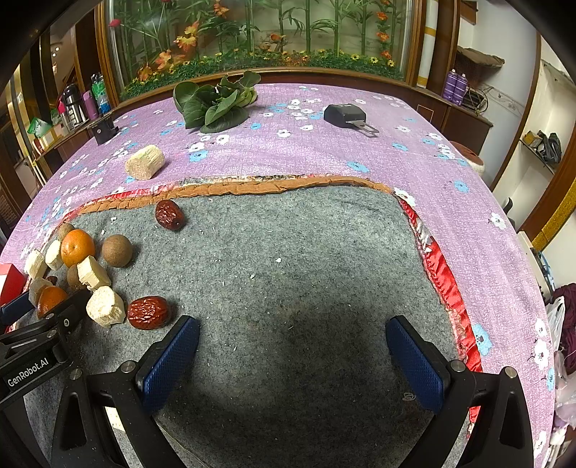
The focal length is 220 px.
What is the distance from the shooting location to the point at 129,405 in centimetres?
4.2

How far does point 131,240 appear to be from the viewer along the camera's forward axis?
0.145 m

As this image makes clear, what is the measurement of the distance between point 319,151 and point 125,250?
0.207 meters

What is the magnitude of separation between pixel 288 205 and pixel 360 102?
1.213ft

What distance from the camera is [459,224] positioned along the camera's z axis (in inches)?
6.35

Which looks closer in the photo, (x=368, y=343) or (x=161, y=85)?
(x=368, y=343)

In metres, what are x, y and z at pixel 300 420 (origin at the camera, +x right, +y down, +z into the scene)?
(0.005, 0.077, 0.083)

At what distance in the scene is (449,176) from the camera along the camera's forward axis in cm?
20.6

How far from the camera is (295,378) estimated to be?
96mm

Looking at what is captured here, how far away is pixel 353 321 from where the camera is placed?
0.367ft

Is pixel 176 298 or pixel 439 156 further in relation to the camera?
pixel 439 156

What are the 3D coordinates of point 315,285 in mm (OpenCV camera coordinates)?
(14, 17, 125)

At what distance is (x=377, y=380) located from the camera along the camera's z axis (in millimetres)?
93

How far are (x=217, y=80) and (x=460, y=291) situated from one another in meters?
1.311

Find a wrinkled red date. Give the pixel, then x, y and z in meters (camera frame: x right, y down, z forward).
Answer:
[148,312], at (-0.076, 0.030, 0.099)

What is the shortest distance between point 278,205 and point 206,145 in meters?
0.161

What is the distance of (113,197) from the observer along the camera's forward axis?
171 mm

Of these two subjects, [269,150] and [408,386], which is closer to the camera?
[408,386]
